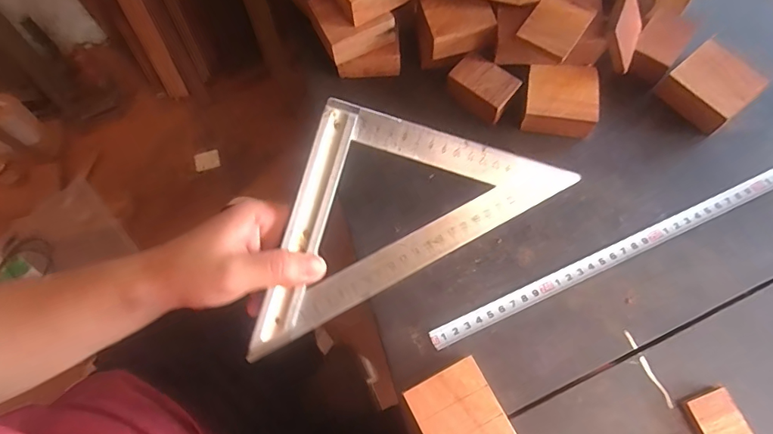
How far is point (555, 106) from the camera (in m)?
0.395
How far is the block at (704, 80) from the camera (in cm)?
40.5
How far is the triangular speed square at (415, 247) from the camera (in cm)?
33.5
